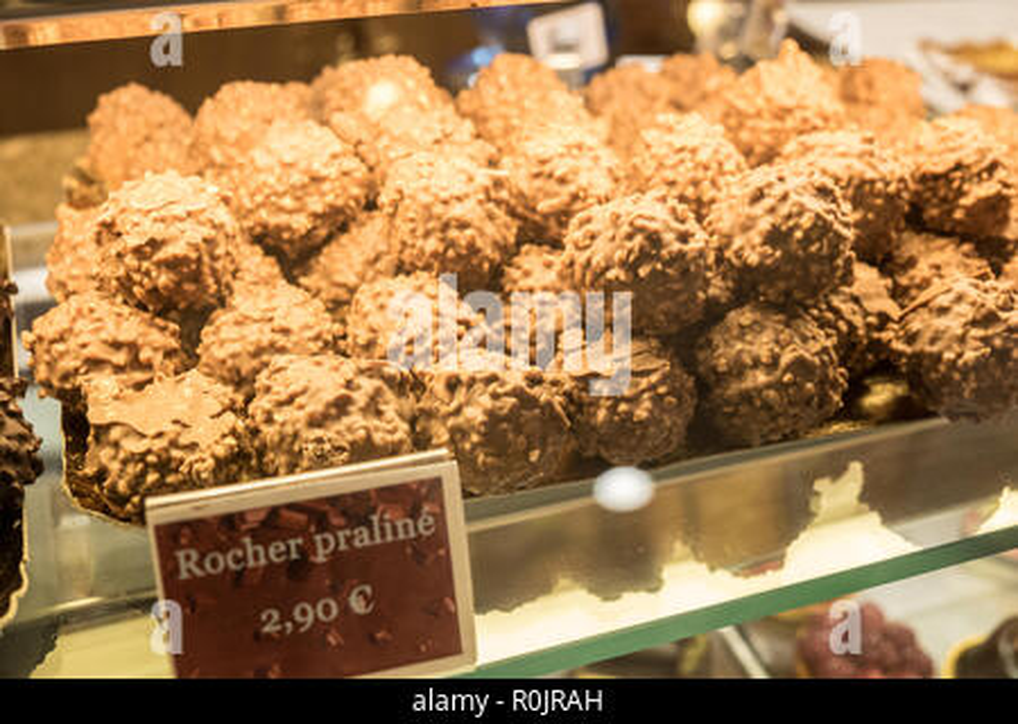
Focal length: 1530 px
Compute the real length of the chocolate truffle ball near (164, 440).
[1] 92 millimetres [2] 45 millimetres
2
